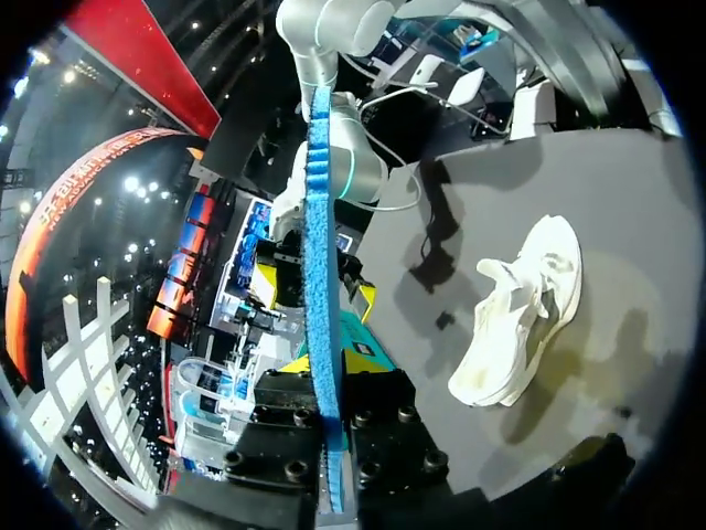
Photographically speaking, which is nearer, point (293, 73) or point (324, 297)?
point (324, 297)

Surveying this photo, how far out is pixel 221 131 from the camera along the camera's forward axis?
1948mm

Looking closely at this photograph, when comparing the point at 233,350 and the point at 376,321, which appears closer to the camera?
the point at 376,321

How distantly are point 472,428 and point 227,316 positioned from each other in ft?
22.239

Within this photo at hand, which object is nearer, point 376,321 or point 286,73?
point 376,321

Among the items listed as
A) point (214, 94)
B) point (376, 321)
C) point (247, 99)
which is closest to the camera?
point (376, 321)

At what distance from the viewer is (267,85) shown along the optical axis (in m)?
2.044

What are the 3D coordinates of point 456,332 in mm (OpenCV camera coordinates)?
(212, 131, 398)

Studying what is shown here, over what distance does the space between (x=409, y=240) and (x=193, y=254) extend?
21.435 ft

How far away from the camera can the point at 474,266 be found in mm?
414

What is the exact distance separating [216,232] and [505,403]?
263.22 inches

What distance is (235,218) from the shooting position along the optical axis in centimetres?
578.2

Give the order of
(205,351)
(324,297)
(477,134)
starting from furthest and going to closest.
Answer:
(205,351)
(477,134)
(324,297)

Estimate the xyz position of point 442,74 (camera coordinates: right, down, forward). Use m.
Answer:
(0.851, -1.658, 1.401)

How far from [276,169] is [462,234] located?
2.312 m

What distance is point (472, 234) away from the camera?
0.446 meters

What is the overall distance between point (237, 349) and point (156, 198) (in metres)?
4.653

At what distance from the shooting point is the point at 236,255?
5910 mm

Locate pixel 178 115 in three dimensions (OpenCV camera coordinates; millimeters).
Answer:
(-3347, -2975, 3032)

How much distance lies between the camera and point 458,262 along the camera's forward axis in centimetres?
46.2

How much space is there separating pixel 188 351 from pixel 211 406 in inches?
80.75

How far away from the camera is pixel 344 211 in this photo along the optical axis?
2333 millimetres

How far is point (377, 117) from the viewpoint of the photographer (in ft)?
7.303
